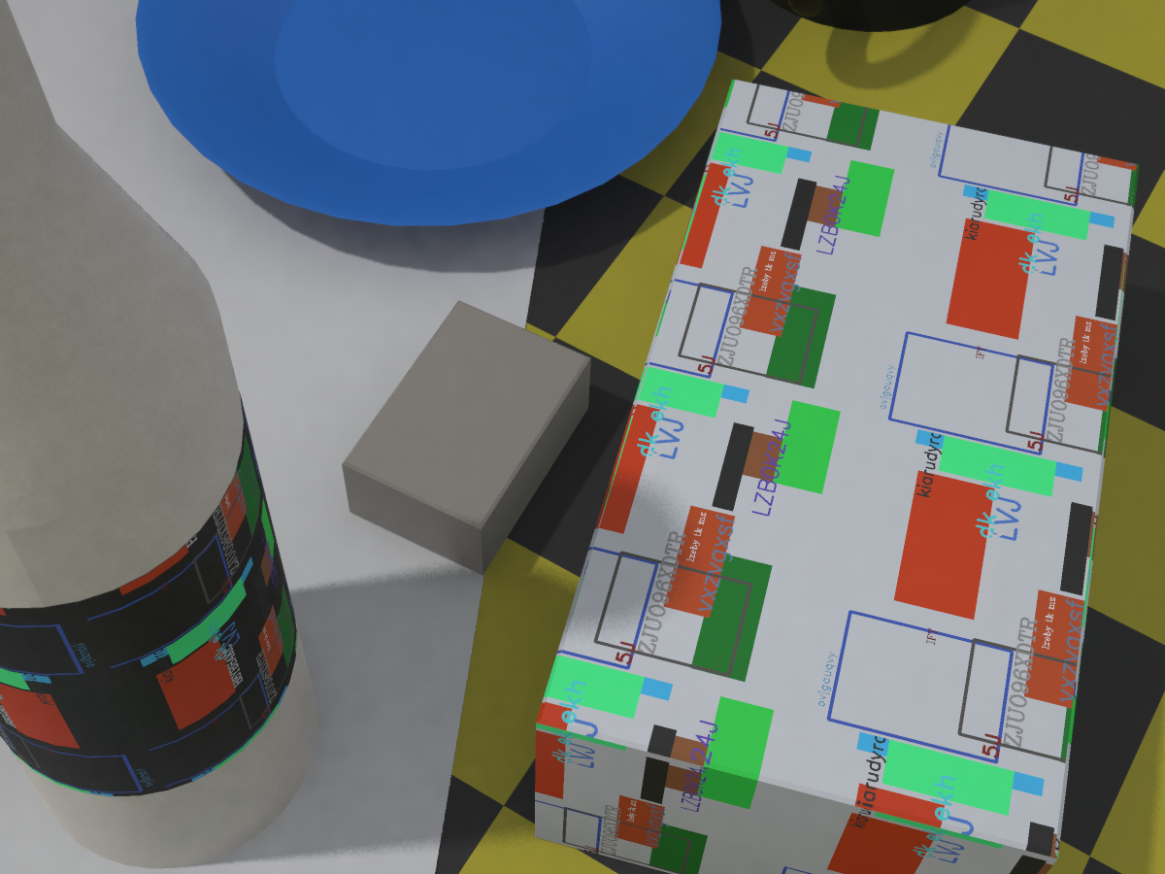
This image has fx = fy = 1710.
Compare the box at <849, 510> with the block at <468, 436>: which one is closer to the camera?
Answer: The box
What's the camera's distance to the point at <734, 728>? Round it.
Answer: 31 cm
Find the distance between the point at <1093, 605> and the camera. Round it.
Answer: 39 cm
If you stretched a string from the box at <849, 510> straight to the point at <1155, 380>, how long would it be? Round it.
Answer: 13 cm
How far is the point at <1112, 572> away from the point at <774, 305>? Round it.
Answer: 11 cm
